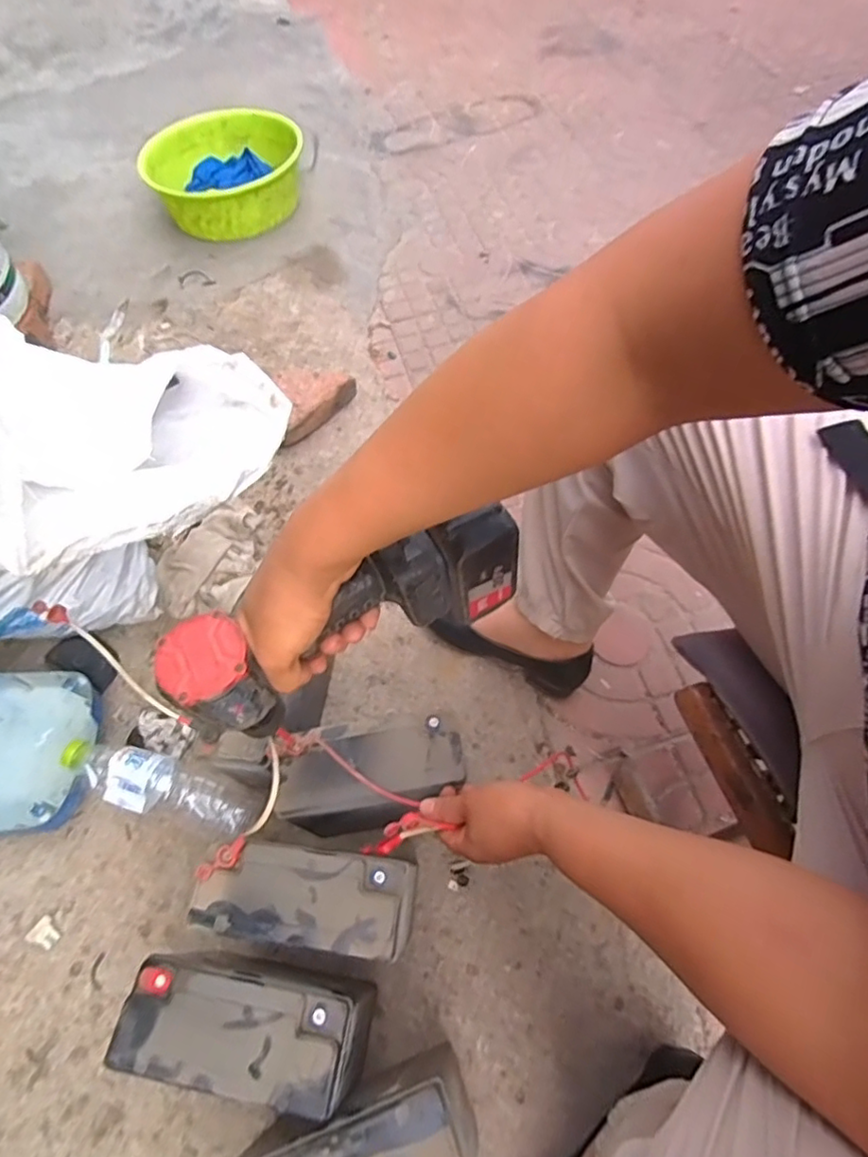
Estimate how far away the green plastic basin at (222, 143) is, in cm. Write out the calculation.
Edge pixels: (137, 172), (300, 172)
Real size ≈ 35.3 cm
Size in the image = 300 − 137 = 163 px
Focal length ≈ 590 px
Depth = focal length × real size ÷ size in the image = 590 × 35.3 ÷ 163 = 127.8 cm
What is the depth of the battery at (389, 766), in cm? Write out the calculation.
Edge pixels: (276, 808), (464, 758)
Real size ≈ 20.1 cm
Size in the image = √((464 − 276)² + (808 − 758)²) = 195 px
Depth = focal length × real size ÷ size in the image = 590 × 20.1 ÷ 195 = 60.8 cm
